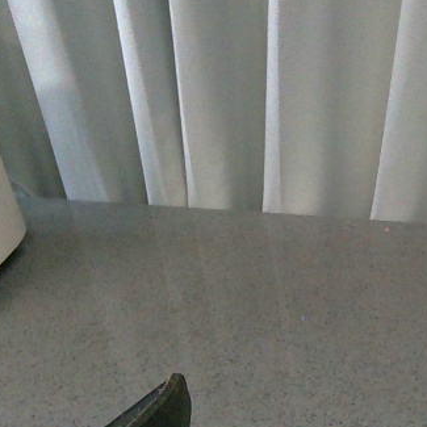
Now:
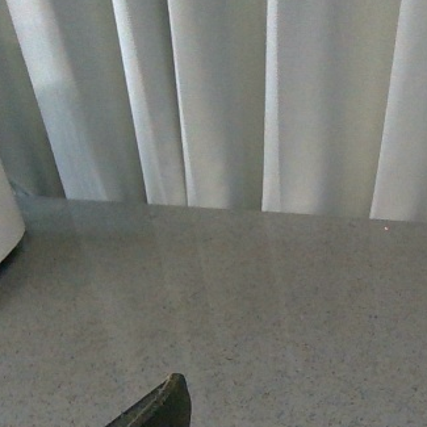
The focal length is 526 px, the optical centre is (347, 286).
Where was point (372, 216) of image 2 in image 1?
[373, 217]
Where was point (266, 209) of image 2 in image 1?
[266, 210]
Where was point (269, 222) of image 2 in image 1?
[270, 223]
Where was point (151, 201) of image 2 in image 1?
[152, 202]
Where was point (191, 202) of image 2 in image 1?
[191, 204]
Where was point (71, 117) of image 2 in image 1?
[72, 118]
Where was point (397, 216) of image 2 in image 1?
[398, 217]
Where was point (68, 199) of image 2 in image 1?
[69, 199]
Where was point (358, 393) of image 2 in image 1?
[358, 394]
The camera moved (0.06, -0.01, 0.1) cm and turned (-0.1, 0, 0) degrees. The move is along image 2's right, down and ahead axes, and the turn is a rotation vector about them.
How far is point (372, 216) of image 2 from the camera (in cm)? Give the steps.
Match in image 1: (373, 217)
Lens distortion: small
Without the rotation = (373, 217) rotated by (0.1, 0, 0) degrees = (373, 216)
Shift in x = 373 - 372 = 1 px, too small to triangulate
Estimated depth ≈ 73.5 cm
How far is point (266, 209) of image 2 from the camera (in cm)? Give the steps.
Match in image 1: (266, 210)
Lens distortion: small
Without the rotation = (266, 210) rotated by (0.1, 0, 0) degrees = (266, 209)
Shift in x = 266 - 266 = 0 px, too small to triangulate
Estimated depth ≈ 75.6 cm
